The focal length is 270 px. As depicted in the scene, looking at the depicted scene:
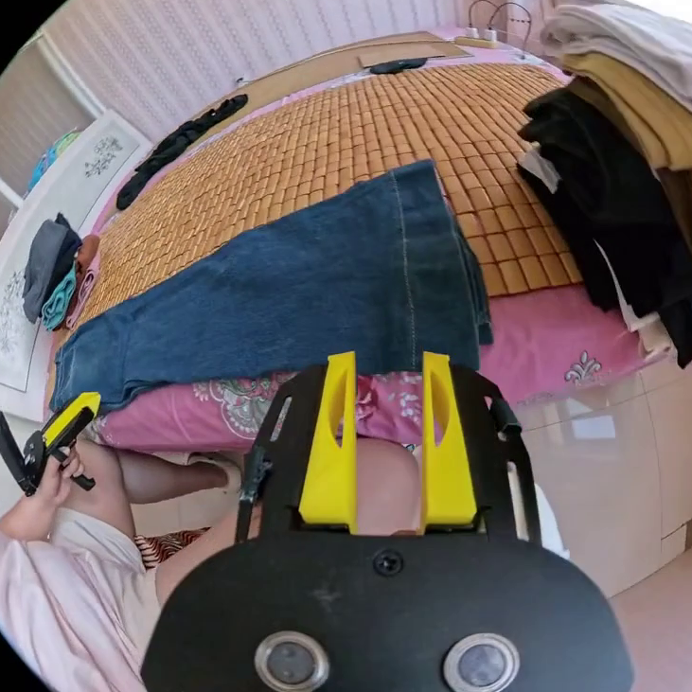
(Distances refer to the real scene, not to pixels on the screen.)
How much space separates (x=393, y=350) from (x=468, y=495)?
0.744 ft

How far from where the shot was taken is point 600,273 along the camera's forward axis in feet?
0.701

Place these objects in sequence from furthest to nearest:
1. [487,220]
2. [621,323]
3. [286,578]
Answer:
[487,220] → [621,323] → [286,578]

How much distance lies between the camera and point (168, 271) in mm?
558

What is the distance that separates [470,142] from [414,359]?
0.430m

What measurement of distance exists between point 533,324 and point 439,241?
14.7cm

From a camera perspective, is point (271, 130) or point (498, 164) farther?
point (271, 130)

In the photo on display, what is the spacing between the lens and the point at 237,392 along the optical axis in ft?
1.167

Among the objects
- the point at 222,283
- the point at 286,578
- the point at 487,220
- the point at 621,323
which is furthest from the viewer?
the point at 222,283

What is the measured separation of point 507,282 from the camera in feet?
0.893

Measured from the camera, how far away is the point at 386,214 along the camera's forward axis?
331 mm

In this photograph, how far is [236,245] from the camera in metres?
0.426

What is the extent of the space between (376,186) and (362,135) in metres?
0.255

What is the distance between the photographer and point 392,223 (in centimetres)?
32.3

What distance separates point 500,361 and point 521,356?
0.085 ft

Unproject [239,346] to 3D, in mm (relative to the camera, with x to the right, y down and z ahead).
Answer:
(-150, -1, 360)

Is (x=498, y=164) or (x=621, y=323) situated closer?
(x=621, y=323)

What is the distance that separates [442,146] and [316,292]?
1.210ft

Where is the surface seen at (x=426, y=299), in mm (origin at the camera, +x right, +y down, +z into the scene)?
(87, -51, 276)

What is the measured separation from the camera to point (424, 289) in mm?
280

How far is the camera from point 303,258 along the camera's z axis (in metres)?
0.357

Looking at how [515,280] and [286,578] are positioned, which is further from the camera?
[515,280]

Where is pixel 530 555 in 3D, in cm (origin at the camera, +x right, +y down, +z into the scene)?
(3.7, 4.5, 3.6)
